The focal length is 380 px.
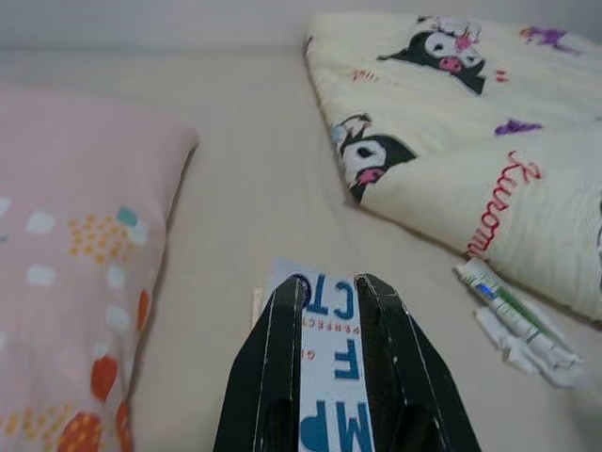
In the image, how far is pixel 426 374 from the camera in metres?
0.07

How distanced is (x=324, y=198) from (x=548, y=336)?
31.7 cm

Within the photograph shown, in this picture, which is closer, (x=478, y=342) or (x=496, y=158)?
(x=478, y=342)

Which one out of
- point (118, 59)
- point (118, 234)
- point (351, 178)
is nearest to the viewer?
point (118, 234)

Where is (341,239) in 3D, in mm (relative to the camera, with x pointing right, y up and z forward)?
(49, -19, 505)

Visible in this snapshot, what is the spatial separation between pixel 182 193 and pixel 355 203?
0.24 m

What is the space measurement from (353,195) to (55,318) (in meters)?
0.37

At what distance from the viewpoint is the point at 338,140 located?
607mm

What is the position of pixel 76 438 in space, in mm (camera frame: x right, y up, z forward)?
(-152, -143, 257)

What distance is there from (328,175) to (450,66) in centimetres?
39.2

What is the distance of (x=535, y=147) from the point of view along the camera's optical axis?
485 mm

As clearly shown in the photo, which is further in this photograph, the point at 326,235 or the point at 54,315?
the point at 326,235

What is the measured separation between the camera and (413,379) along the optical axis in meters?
0.07

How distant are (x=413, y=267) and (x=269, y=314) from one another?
0.42 m

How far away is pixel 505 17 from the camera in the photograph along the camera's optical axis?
0.90 meters

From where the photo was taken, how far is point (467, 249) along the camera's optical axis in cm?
47.7

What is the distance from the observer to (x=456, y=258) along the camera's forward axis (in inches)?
19.58

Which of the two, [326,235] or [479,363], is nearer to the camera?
[479,363]

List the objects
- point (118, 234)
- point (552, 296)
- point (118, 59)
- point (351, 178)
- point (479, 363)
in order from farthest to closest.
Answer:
point (118, 59)
point (351, 178)
point (552, 296)
point (479, 363)
point (118, 234)

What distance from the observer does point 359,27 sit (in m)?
0.82

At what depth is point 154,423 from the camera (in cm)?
34.0

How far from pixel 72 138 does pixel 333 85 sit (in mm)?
455

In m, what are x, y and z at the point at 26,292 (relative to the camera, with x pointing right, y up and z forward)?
(-0.204, -0.049, 0.281)
